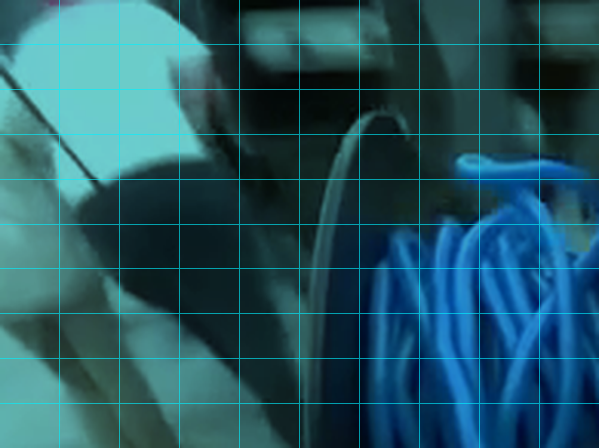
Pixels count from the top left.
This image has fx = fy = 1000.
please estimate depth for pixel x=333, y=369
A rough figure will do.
The camera sees pixel x=333, y=369 at a depth of 0.1 metres.
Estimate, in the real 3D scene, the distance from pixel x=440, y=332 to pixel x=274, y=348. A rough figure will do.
The 3D distance between pixel x=440, y=332 and pixel x=274, y=348 comes to 2.6 metres.
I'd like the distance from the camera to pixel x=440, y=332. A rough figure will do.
The estimated depth of pixel x=440, y=332 from the camera is 0.1 metres.
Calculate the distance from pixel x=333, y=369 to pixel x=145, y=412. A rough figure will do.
The 3D distance between pixel x=333, y=369 and pixel x=145, y=412 comes to 3.2 metres.
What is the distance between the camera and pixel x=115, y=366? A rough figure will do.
From where the picture was taken, pixel x=115, y=366 is about 3.2 metres away.
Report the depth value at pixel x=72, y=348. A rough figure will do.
The depth of pixel x=72, y=348 is 3.1 metres.
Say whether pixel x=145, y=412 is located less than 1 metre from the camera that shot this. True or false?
false
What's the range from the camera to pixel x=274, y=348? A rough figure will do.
The z-distance from the camera to pixel x=274, y=348 is 2.7 metres.
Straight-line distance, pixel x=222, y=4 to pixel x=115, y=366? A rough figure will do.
distance from pixel x=222, y=4 to pixel x=115, y=366 is roughly 3.0 metres
